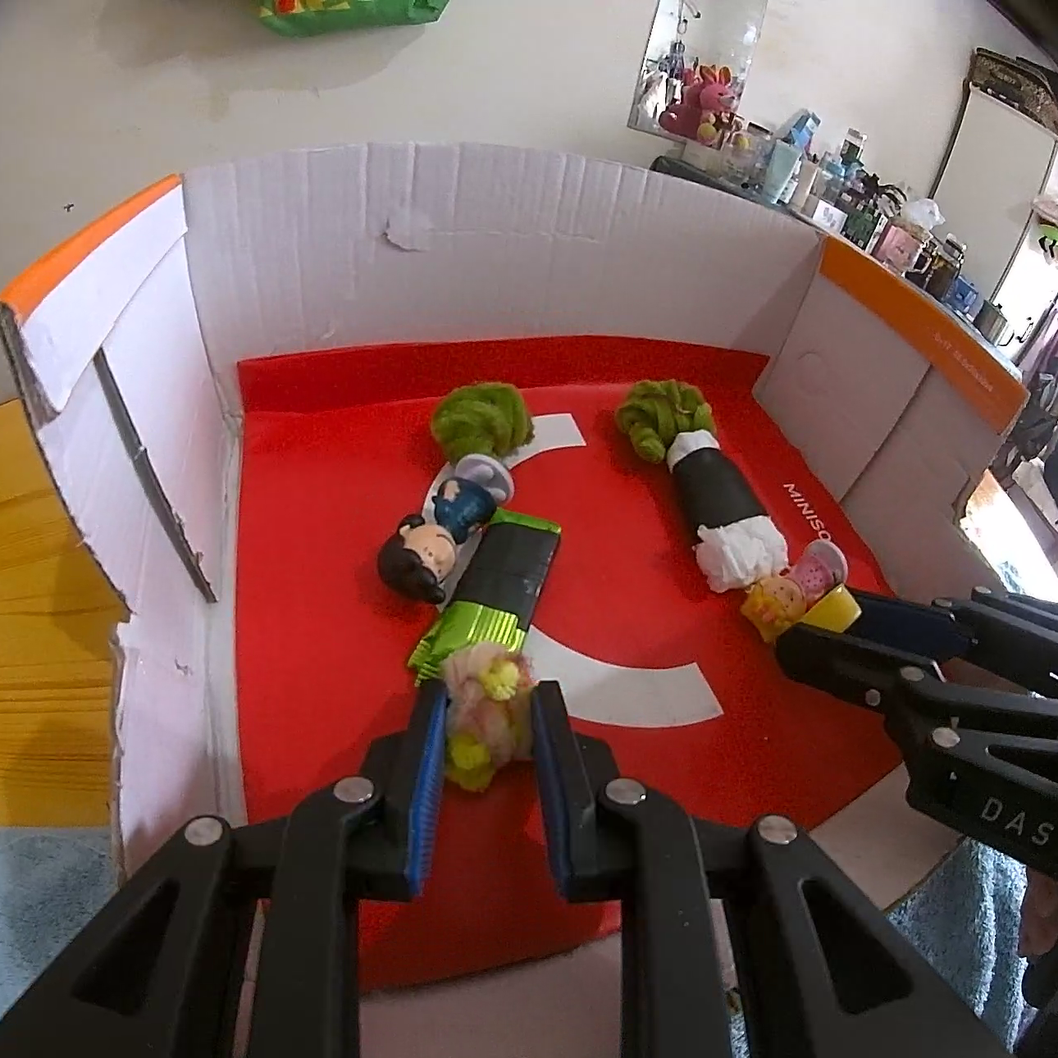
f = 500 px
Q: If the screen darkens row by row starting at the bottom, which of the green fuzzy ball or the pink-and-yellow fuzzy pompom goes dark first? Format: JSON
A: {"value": "the pink-and-yellow fuzzy pompom"}
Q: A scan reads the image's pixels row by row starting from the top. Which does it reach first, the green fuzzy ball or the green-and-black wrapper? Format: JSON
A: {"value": "the green fuzzy ball"}
